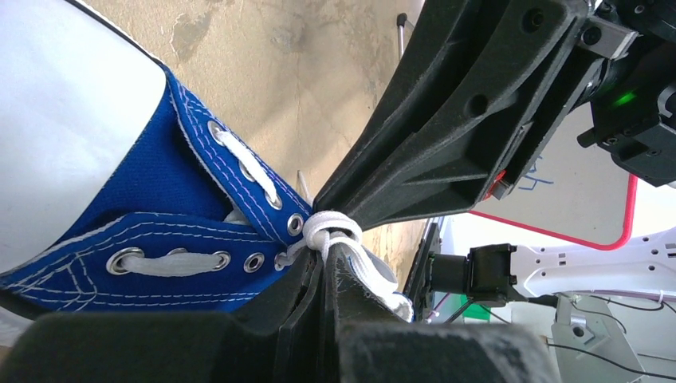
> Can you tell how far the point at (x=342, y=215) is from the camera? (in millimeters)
About 143 mm
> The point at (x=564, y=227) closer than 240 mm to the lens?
No
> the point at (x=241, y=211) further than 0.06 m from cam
Yes
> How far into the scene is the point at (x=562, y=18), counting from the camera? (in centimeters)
About 11.0 cm
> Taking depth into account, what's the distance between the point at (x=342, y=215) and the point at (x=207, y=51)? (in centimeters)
About 10.6 cm
